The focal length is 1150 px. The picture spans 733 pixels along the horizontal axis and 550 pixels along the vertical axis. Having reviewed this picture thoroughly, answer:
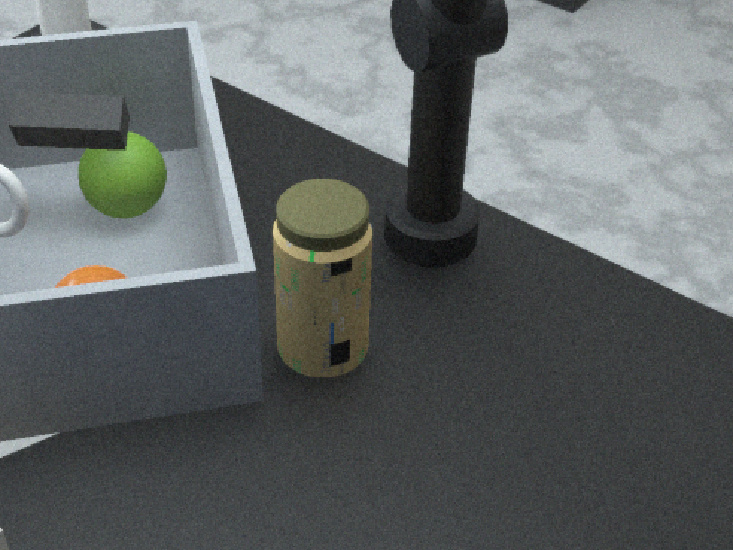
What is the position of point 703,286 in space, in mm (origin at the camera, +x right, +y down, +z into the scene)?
(546, 19, 1880)

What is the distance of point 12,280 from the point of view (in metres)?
0.859

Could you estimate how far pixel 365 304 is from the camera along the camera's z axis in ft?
2.529

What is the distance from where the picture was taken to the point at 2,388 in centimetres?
71.9

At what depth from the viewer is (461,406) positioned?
2.575 feet

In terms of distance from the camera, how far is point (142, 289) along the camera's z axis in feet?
2.267

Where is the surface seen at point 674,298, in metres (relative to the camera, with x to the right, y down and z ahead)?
(0.230, 0.018, 0.868)

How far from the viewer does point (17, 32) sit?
240.3 centimetres

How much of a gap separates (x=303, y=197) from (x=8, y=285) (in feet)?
0.860

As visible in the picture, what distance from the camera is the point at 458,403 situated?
0.787m

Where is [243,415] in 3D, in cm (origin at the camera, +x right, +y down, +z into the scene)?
(-8.2, 9.4, 77.4)

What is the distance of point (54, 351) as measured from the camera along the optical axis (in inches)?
27.87

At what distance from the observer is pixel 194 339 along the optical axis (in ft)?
2.390

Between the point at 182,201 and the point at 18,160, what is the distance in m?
0.146
